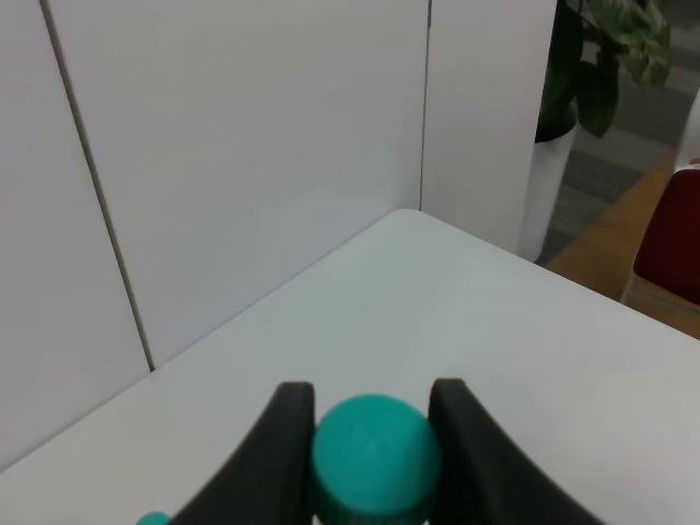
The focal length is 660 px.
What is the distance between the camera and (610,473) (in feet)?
1.594

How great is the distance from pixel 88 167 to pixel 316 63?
0.206 meters

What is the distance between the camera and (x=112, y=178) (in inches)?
17.00

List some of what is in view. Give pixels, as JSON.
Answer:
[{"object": "teal cap", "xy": [375, 455]}]

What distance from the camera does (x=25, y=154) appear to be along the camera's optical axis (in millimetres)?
380

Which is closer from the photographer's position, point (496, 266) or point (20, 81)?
point (20, 81)

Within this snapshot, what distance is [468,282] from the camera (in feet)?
2.127

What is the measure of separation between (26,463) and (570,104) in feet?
3.974

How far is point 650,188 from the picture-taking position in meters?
1.947

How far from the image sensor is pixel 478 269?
0.664m

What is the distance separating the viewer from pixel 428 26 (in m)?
0.639

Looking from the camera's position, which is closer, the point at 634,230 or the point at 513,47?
the point at 513,47

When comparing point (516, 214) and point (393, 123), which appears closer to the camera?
point (393, 123)

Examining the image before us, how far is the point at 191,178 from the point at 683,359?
43.4 cm

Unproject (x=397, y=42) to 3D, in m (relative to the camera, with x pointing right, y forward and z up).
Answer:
(0.036, 0.607, 0.203)

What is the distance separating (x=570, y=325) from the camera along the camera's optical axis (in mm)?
603

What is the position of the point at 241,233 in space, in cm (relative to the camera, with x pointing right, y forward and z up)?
(-9.7, 55.4, 2.7)

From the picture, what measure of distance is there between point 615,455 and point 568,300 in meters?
0.172
